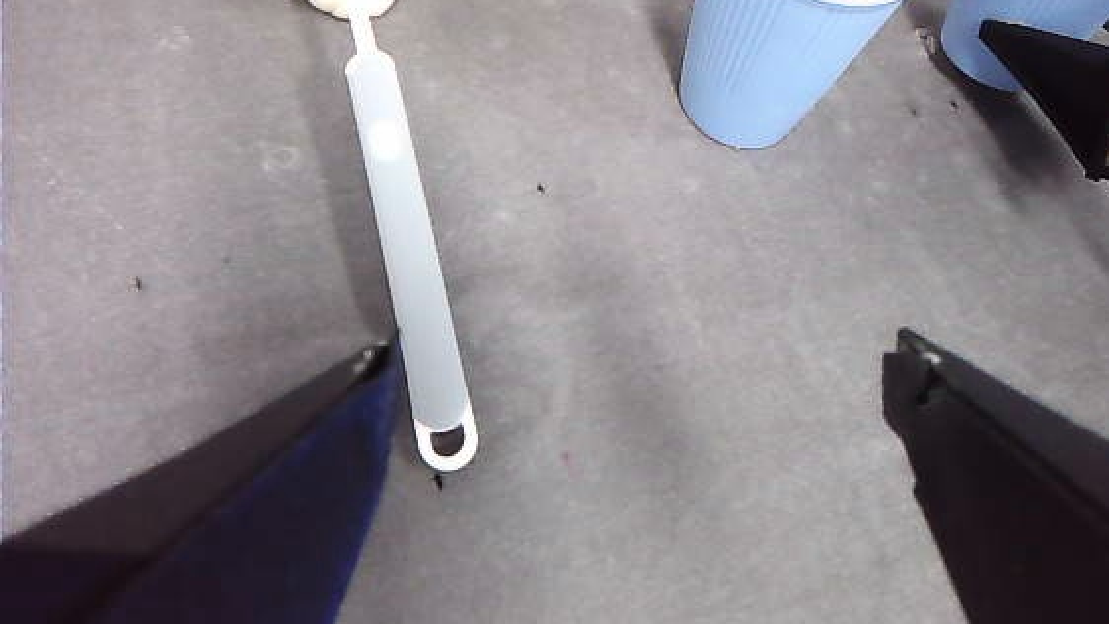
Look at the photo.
1. What's the grasp width for the handle @ [409, 251]?
A. 3.3 centimeters B. 1.8 centimeters C. 5.9 centimeters D. 10.7 centimeters
B
2. Range to the handle @ [409, 251]?
A. 65.0 centimeters B. 132.4 centimeters C. 15.7 centimeters D. 31.9 centimeters
D
